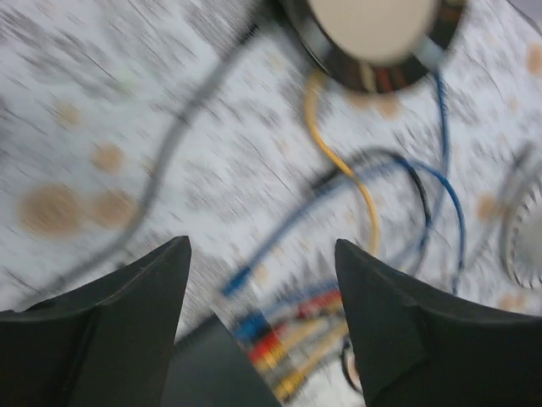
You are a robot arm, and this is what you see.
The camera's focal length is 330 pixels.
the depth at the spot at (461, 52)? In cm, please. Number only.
36.2
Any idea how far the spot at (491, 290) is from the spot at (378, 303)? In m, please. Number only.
0.491
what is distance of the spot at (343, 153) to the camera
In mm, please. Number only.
322
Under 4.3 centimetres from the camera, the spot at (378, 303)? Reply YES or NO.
NO
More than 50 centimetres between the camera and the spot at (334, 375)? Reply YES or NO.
NO
